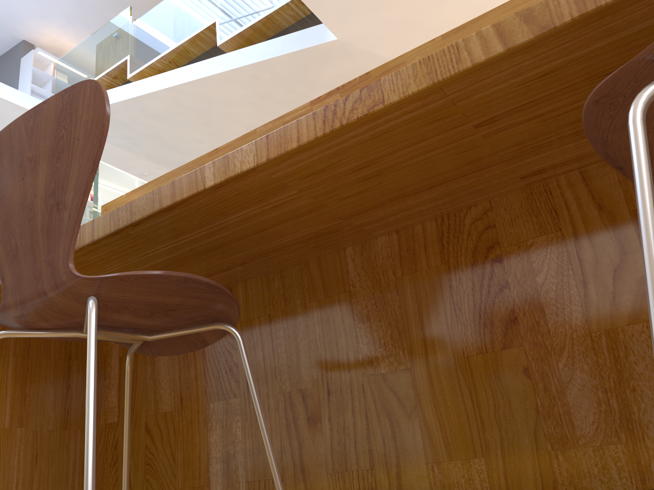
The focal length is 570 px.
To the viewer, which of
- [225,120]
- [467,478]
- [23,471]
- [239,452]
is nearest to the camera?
[467,478]

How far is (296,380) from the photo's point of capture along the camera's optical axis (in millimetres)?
1320

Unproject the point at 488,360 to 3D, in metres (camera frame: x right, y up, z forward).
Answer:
(0.31, -0.22, 1.08)

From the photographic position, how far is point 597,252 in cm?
102

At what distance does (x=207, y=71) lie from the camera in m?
6.04

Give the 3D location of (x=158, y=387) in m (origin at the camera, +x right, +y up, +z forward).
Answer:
(-0.47, -0.40, 1.57)

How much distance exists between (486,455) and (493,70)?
693 millimetres

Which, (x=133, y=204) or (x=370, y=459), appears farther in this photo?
(x=370, y=459)

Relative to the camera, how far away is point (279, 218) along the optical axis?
112 centimetres

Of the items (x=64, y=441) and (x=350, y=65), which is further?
(x=350, y=65)

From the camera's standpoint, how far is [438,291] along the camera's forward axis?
3.85 feet

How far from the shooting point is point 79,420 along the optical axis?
5.33ft

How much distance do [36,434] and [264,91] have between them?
5.21 metres

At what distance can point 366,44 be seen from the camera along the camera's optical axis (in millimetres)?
5169

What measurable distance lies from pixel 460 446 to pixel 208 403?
675mm

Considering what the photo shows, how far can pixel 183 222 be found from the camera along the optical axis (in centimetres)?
109

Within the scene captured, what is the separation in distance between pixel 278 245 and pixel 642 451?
2.57 feet

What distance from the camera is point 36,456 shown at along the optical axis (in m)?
1.49

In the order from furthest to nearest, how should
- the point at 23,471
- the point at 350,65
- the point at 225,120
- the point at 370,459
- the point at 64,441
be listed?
the point at 225,120 > the point at 350,65 > the point at 64,441 > the point at 23,471 > the point at 370,459

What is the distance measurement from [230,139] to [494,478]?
7.12 m

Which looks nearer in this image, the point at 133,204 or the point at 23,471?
the point at 133,204

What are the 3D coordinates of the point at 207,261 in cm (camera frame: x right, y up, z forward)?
(-28, -4, 130)

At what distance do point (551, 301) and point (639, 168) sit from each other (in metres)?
0.67
